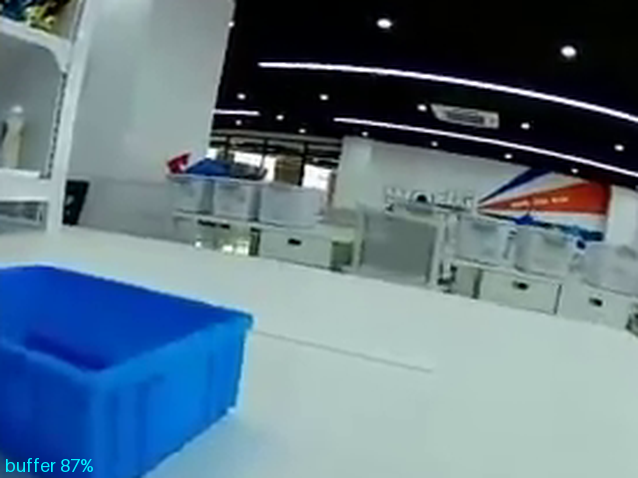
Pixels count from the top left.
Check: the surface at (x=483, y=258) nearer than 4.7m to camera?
Yes
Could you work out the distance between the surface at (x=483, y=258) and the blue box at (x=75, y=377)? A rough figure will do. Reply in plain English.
~2.3m
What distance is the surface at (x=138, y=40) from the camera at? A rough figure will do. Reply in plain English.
2.6m or so.
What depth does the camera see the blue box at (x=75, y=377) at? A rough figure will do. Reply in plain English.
Close to 0.2m.
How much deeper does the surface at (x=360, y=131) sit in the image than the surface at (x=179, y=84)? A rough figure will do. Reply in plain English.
2.3m behind.
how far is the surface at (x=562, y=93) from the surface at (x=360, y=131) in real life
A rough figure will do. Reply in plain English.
Approximately 2.2m.
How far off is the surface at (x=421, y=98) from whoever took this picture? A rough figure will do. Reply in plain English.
Close to 5.2m.
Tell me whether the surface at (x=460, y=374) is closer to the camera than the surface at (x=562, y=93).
Yes
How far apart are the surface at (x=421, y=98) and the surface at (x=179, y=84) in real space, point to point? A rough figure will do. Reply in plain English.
~3.0m
